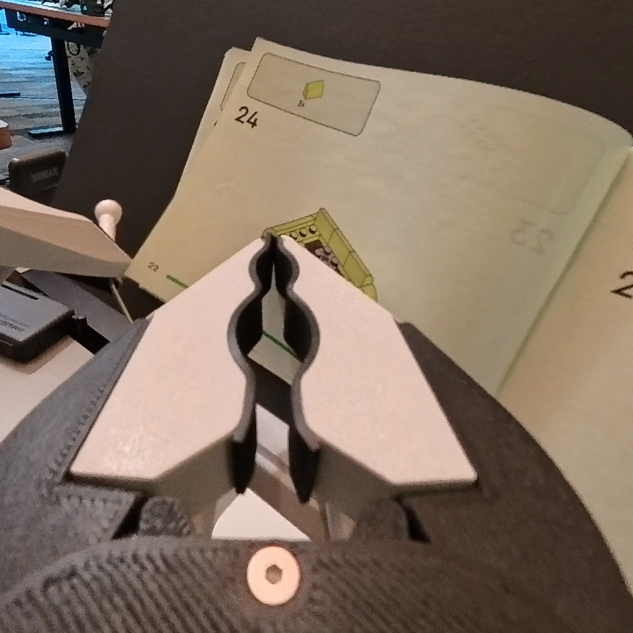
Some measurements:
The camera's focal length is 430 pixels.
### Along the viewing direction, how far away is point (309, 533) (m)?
Depth: 0.136 m.

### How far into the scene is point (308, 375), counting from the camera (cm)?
8.3 cm, roughly.

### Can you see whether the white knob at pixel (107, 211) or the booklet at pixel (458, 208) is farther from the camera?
Farther: the white knob

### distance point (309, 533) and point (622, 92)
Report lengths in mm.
It's about 143 mm.

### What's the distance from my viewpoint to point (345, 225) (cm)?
The camera is 13.6 cm from point (345, 225).

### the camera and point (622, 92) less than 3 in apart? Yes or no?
No

